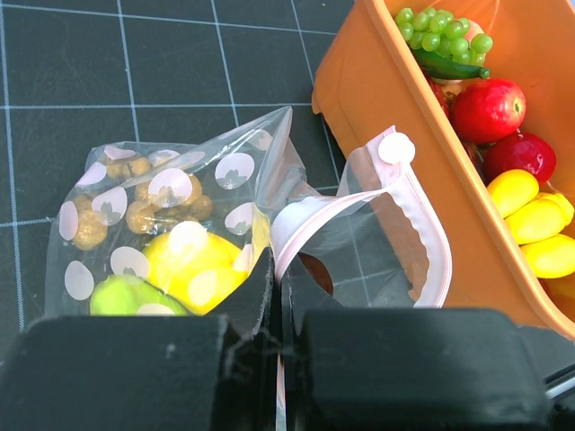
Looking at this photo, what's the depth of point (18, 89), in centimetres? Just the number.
31.7
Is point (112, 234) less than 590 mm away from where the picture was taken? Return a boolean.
True
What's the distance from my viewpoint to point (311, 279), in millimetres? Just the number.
112
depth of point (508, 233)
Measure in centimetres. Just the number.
25.6
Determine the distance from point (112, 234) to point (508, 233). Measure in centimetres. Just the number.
31.4
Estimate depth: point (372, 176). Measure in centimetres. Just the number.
16.7
